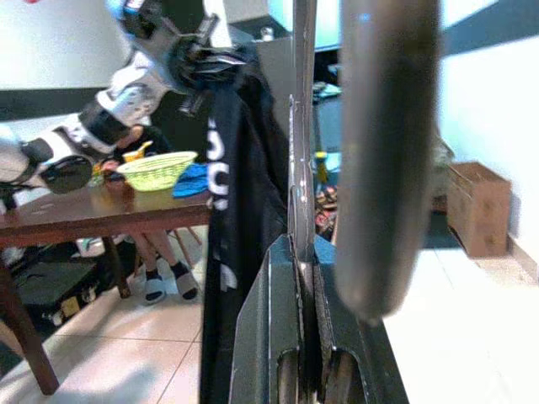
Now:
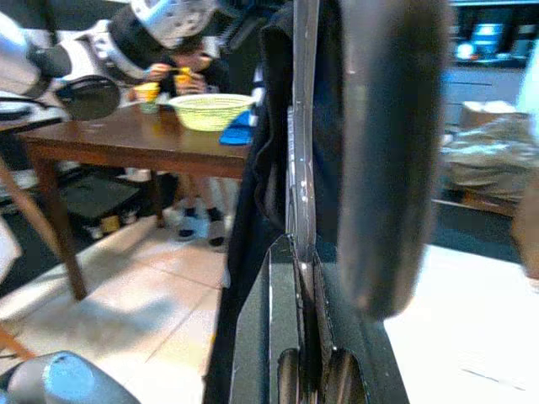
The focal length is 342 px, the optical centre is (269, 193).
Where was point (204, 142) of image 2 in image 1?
[158, 200]
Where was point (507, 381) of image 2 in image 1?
[475, 352]
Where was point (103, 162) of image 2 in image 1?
[59, 239]
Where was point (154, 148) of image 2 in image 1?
[111, 215]
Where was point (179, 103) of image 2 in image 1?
[127, 169]
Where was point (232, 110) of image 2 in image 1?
[178, 166]
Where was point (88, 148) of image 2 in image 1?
[42, 229]
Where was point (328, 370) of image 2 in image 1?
on the gripper
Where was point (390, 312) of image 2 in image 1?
on the gripper
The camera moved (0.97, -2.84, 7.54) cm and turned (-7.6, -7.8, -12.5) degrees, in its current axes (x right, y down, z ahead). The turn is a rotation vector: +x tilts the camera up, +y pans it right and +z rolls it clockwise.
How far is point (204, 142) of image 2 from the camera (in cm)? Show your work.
Match in image 1: (158, 200)
Lens distortion: small
With the camera's turn undone = (158, 200) rotated by (7.6, 7.8, 12.5) degrees = (212, 137)
Parallax in x = 212 - 204 = 8 px, too small to triangulate
Depth ≈ 92.2 cm
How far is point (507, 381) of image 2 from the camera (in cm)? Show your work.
Match in image 1: (475, 352)
Lens distortion: small
With the camera's turn undone = (475, 352) rotated by (7.6, 7.8, 12.5) degrees = (491, 357)
Parallax in y = 357 - 381 = -24 px
Pixels from centre = 357 - 193 = 164 px
Depth = (focal length * move down - pixels from centre * move ahead) / parallax = (342 * (-2.84) - 164 * 7.54) / (-24) = (-971.28 - 1236.56) / (-24) = -2207.84 / (-24) = 92.0 cm
